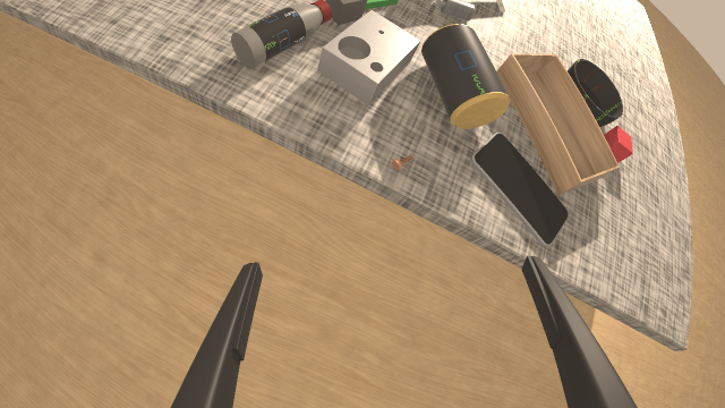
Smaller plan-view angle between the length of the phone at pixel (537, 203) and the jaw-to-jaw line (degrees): 48 degrees
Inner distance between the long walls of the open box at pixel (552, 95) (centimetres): 9.8 cm
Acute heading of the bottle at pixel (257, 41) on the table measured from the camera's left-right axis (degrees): 45 degrees
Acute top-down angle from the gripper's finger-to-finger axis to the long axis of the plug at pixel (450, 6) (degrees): 5 degrees
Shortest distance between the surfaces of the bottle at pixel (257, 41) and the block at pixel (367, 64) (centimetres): 3.2 cm
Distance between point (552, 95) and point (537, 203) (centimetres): 20.5 cm
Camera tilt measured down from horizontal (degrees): 66 degrees
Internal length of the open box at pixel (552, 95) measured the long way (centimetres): 18.7 cm
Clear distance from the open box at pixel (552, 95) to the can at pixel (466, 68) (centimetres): 5.4 cm
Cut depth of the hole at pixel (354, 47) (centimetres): 1.8 cm
